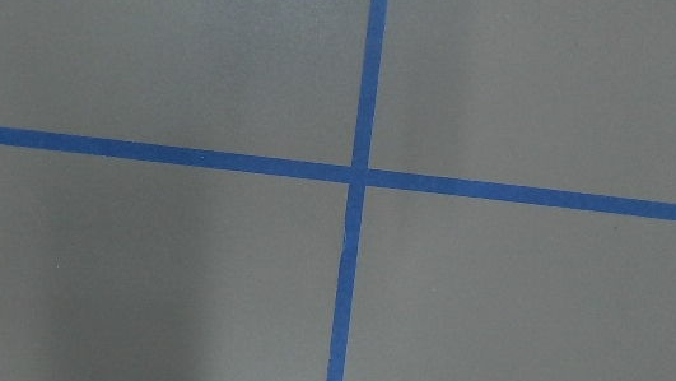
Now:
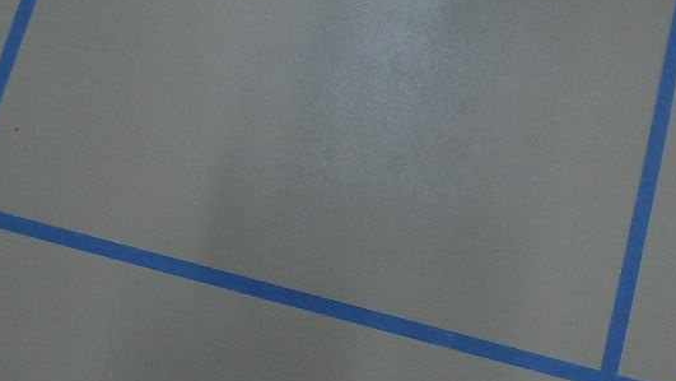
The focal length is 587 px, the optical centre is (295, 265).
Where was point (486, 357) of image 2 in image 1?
[241, 170]
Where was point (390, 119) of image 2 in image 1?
out of view
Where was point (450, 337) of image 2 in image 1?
[202, 155]
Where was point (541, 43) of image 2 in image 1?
out of view
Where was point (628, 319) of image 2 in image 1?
[373, 112]
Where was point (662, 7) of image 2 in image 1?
out of view
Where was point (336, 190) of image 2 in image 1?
[66, 21]
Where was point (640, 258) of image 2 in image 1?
[380, 49]
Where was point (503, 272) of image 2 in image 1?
[247, 83]
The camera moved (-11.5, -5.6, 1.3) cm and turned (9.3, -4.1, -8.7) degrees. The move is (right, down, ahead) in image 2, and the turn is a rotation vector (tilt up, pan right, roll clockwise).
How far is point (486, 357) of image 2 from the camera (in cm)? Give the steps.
In image 1: (241, 170)
Lens distortion: small
Without the rotation = (241, 170) rotated by (-9.3, 4.1, 8.7) degrees = (291, 262)
Shift in x = 291 - 486 = -195 px
Pixels from centre = 291 - 295 = -4 px
Depth = (focal length · move right - pixels from centre · move ahead) / shift = (587 · (-11.5) - (-4) · 1.3) / (-195) = (-6750.5 - (-5.2)) / (-195) = -6745.3 / (-195) = 34.6 cm
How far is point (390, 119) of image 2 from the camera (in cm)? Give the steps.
In image 1: out of view, so can't triangulate
Depth ≈ 36.5 cm
